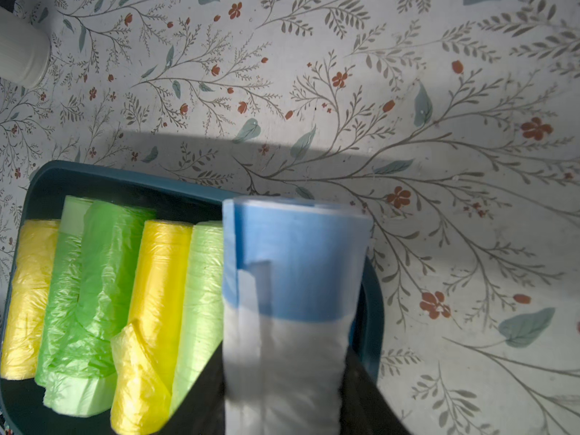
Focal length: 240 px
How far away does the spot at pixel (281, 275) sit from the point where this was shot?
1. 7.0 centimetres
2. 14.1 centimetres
1
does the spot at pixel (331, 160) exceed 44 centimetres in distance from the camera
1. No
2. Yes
1
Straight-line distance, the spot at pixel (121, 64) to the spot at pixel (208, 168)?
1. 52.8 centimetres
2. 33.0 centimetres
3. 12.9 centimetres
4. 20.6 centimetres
4
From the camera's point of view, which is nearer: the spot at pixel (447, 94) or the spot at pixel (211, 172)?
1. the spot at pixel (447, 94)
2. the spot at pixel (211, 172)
1
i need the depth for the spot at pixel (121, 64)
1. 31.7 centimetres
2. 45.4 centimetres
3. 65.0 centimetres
1
